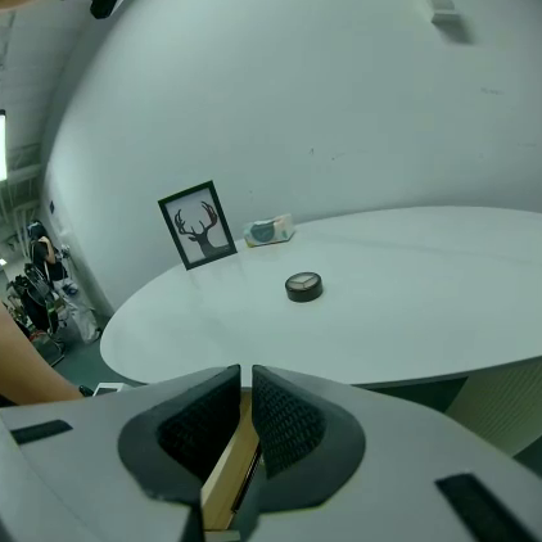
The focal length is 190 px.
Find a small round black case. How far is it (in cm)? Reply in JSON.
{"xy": [303, 287], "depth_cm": 24.1}
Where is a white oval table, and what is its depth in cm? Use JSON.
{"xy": [416, 297], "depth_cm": 17.4}
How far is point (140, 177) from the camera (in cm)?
90.3
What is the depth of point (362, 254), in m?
0.298
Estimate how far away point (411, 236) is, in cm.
29.5
